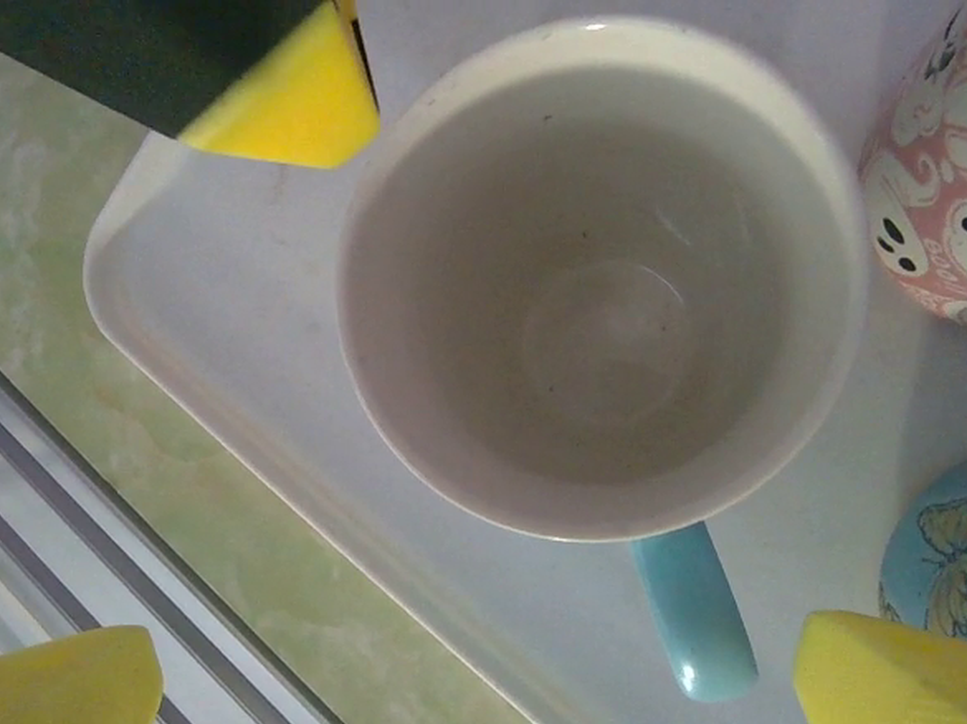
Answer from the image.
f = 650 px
The answer for where the pink cup at [939, 199] is vertically in the image relative to the turquoise butterfly cup at [943, 571] is up.
The sideways direction that takes the gripper away from the pink cup at [939, 199] is left.
To line up with the gripper, the turquoise butterfly cup at [943, 571] must be moved to the left in this image.
